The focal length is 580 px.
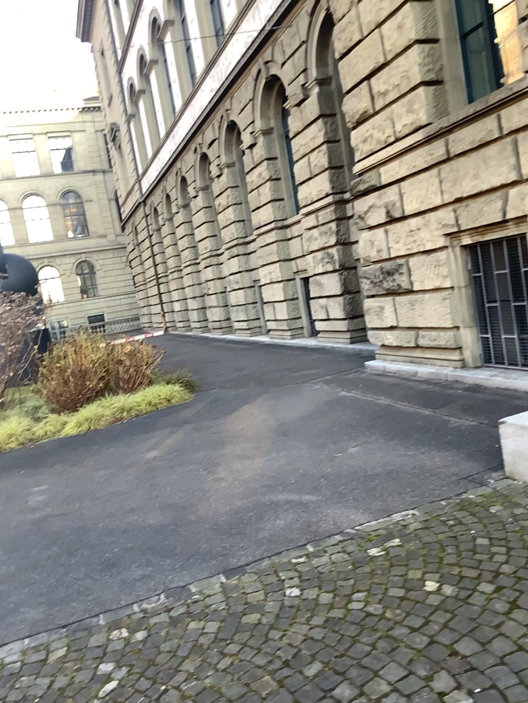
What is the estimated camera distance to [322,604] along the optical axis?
9.56ft

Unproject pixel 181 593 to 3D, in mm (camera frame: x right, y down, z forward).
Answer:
(-460, 1414, 3295)

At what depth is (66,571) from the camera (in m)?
3.86

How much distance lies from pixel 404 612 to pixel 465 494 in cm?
137

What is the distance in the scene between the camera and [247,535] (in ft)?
12.9

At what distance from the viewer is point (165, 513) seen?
4.55 metres

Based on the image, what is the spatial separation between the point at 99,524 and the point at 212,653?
7.03 feet

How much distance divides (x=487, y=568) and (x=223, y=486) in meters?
2.50

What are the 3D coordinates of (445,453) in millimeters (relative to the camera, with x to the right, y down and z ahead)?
(1468, 879, 4672)

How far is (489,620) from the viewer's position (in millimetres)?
2549

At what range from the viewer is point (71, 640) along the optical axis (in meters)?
3.03

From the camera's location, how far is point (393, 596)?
2871 mm

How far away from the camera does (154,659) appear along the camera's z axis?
2.73 m

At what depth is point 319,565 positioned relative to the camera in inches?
131

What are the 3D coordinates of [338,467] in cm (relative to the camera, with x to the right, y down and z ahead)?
(64, 105, 495)
